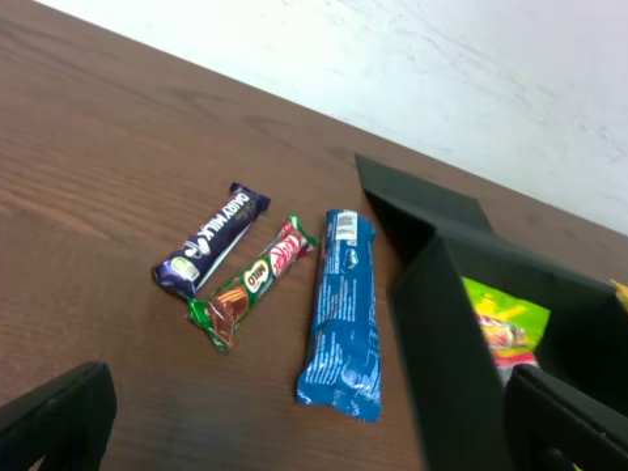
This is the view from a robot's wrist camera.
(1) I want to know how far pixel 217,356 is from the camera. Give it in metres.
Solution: Around 0.268 metres.
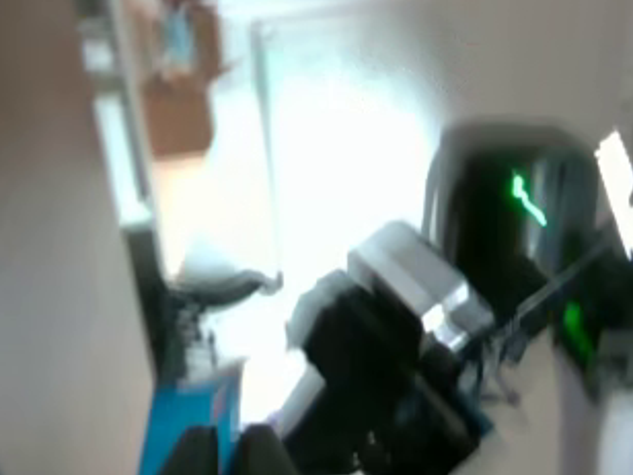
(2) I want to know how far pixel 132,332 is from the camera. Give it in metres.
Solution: Around 0.953 metres.
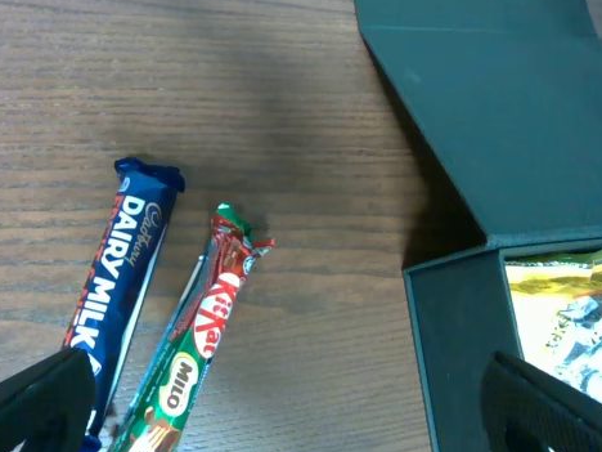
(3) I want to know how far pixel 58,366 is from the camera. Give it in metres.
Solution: Around 0.081 metres.
